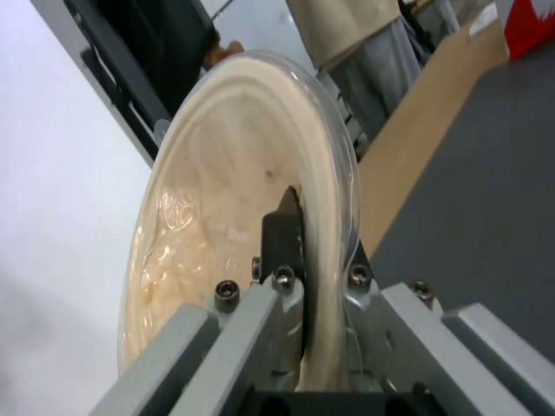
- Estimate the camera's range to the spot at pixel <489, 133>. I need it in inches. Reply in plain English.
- Seen from the camera, the spot at pixel <489, 133> lies at a depth of 16.9 inches.
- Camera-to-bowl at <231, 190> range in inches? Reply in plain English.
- The depth of the bowl at <231, 190> is 7.3 inches.
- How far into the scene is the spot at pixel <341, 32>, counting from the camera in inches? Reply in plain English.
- In camera coordinates, the spot at pixel <341, 32> has a depth of 42.7 inches.
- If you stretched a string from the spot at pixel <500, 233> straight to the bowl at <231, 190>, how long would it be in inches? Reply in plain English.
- The estimated distance from the bowl at <231, 190> to the spot at pixel <500, 233> is 12.0 inches.
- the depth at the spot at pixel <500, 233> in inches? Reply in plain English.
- Measured from the camera, the spot at pixel <500, 233> is 12.2 inches away.
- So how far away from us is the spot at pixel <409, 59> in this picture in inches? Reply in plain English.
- In camera coordinates, the spot at pixel <409, 59> has a depth of 46.0 inches.
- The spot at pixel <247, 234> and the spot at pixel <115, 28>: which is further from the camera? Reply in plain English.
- Of the two, the spot at pixel <247, 234> and the spot at pixel <115, 28>, the farther is the spot at pixel <115, 28>.
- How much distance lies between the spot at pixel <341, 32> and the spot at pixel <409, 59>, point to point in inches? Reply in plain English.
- Measured point to point, the spot at pixel <341, 32> and the spot at pixel <409, 59> are 12.3 inches apart.
